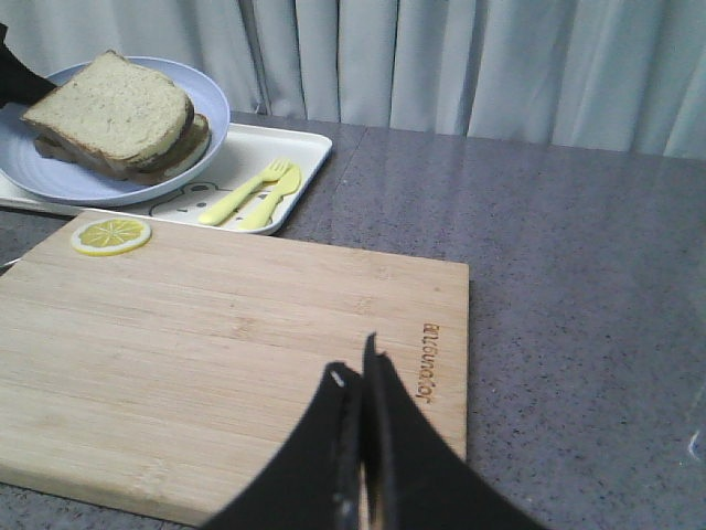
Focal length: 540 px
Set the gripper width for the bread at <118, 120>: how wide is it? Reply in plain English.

About 11.9 centimeters, judging by the image.

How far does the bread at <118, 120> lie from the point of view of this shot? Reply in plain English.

About 51.8 centimeters.

